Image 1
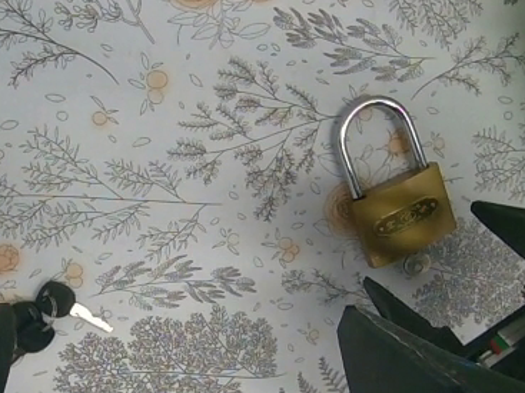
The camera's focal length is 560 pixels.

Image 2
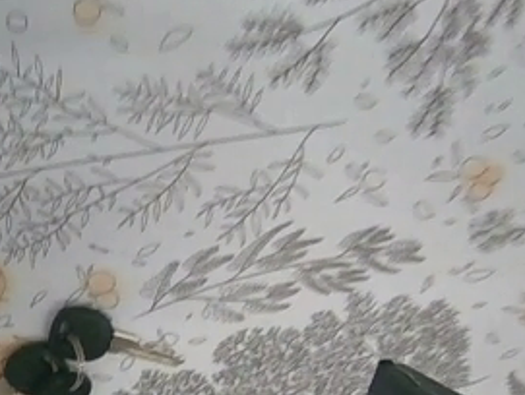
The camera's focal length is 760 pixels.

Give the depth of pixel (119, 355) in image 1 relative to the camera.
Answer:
36.1cm.
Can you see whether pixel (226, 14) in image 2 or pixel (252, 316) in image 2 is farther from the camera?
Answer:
Pixel (252, 316) in image 2.
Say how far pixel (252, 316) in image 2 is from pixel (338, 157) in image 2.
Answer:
6.9cm.
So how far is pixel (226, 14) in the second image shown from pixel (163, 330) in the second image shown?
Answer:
11.9cm.
